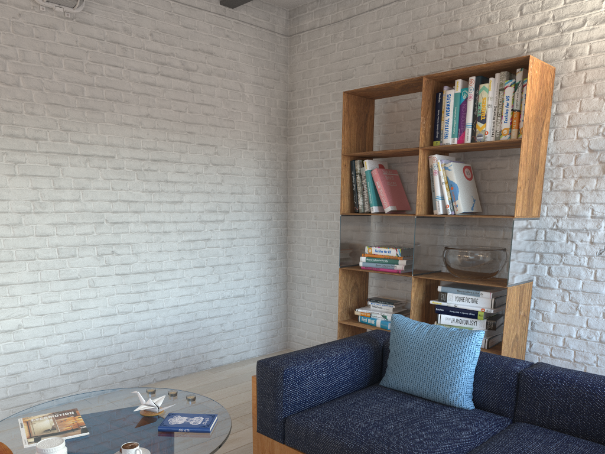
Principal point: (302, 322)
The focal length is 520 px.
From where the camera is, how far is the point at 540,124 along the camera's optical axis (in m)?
2.98

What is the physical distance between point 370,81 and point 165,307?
2371 mm

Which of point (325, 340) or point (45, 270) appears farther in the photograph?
point (325, 340)

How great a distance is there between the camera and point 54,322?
3.49m

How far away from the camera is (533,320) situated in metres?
3.36

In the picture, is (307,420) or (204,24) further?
(204,24)

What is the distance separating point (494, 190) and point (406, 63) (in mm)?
1165

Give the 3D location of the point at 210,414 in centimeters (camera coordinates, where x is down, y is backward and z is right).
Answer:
(44, -246, -44)

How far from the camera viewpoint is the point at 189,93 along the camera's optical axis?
3919mm

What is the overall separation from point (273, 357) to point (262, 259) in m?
2.23

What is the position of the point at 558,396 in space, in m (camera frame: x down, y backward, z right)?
(0.33, -2.32, 1.15)

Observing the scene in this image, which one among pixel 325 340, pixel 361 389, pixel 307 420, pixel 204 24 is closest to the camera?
pixel 307 420

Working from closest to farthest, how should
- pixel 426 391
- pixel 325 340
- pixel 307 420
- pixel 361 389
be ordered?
1. pixel 307 420
2. pixel 426 391
3. pixel 361 389
4. pixel 325 340

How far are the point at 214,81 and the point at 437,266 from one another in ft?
7.42

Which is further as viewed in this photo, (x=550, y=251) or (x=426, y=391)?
(x=550, y=251)

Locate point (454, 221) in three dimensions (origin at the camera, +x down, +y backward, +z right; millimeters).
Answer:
(-720, -3650, 1078)

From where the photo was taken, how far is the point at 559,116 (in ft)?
10.1

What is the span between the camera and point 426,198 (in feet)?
11.3

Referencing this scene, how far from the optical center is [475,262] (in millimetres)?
3192

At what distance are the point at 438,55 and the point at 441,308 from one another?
1752mm

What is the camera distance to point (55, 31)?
321cm

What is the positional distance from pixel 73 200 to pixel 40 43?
945mm

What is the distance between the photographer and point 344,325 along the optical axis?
13.4 feet
